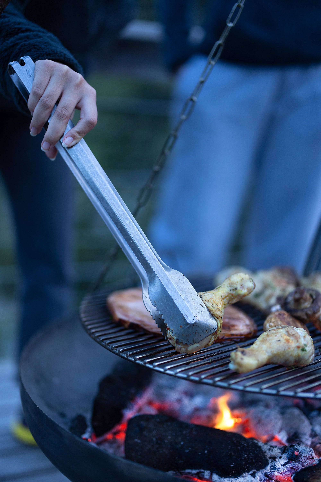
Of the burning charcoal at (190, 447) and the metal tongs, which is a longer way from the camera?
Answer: The burning charcoal
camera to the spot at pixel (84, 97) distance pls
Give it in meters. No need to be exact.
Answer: Roughly 0.60 meters
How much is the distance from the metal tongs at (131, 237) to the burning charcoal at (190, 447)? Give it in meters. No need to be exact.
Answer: Roughly 0.29 meters
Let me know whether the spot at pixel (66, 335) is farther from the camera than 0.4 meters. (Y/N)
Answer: Y
